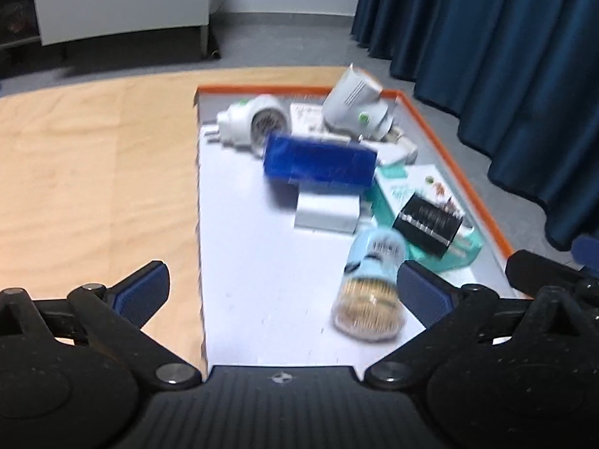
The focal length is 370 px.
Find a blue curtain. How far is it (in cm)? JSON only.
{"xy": [530, 19], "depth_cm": 77.6}
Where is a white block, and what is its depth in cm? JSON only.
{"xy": [328, 212], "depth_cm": 28.0}
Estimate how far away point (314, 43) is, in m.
1.506
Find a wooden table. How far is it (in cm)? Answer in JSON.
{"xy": [57, 165], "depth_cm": 30.2}
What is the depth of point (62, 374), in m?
0.051
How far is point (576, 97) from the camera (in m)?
0.710
